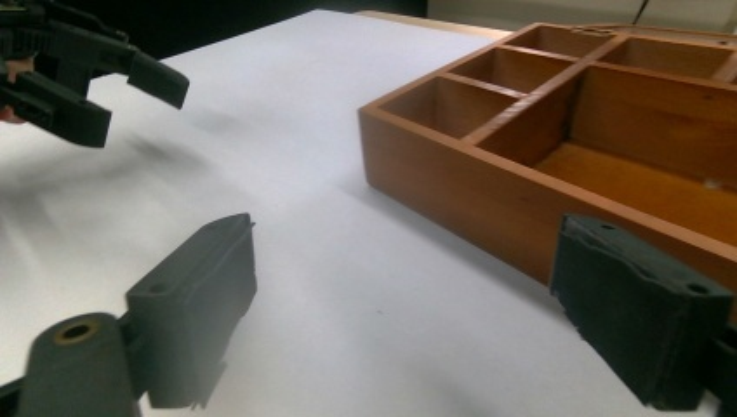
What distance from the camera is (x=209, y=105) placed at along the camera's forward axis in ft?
1.168

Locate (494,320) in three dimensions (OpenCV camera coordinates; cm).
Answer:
(5.3, 4.6, 15.6)

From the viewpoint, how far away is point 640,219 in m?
0.123

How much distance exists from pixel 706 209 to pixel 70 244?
0.349m

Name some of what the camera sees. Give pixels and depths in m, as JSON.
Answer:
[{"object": "box", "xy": [485, 183], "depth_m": 0.163}]

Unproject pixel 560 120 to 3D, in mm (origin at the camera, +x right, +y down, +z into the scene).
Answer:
(117, -54, 227)

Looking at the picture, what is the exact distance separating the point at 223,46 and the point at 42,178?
0.988 feet

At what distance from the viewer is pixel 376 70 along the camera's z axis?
1.258 feet

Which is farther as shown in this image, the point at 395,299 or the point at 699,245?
the point at 395,299

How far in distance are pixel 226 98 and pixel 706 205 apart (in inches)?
14.56

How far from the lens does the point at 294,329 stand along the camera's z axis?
16.3 centimetres

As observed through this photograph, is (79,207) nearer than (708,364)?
No

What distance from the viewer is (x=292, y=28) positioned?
536 millimetres

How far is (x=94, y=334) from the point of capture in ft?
0.186

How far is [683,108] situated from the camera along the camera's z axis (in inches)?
7.78

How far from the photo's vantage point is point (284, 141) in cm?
28.9

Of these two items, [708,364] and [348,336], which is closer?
[708,364]

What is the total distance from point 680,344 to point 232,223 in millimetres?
89
